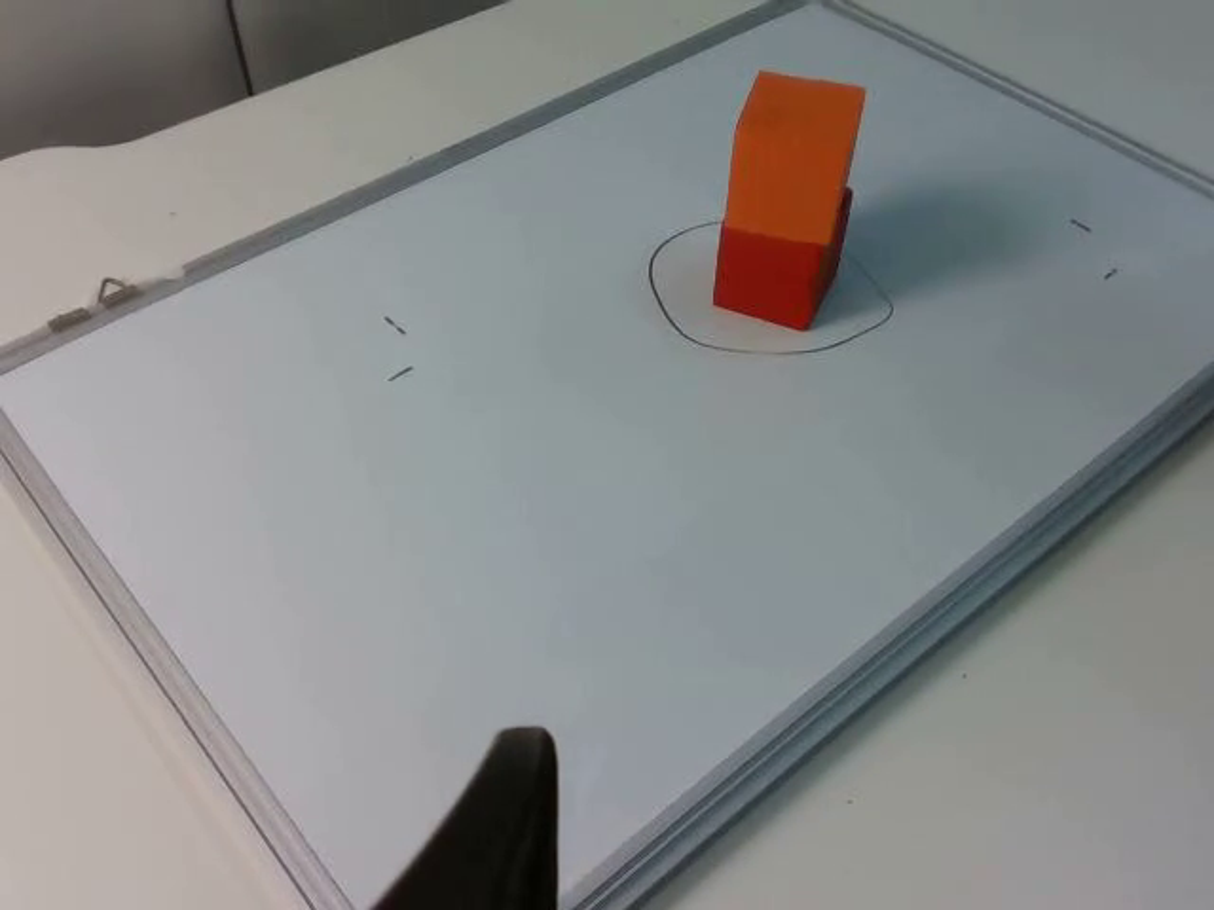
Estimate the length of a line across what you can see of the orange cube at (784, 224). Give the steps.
Actual size ≈ 11.0 cm
Edge pixels: (770, 321), (806, 81)
Size in the image = √((806 − 770)² + (321 − 81)²) = 243 px
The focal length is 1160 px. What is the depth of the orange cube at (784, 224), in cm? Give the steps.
Distance from the camera = focal length × actual size / size in the image = 1160 × 11.0 / 243 = 52.5 cm
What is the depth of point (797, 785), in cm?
41.6
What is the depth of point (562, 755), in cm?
42.0
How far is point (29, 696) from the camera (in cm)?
44.1
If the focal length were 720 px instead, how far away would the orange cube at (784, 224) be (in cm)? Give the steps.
Distance from the camera = focal length × actual size / size in the image = 720 × 11.0 / 243 = 32.6 cm
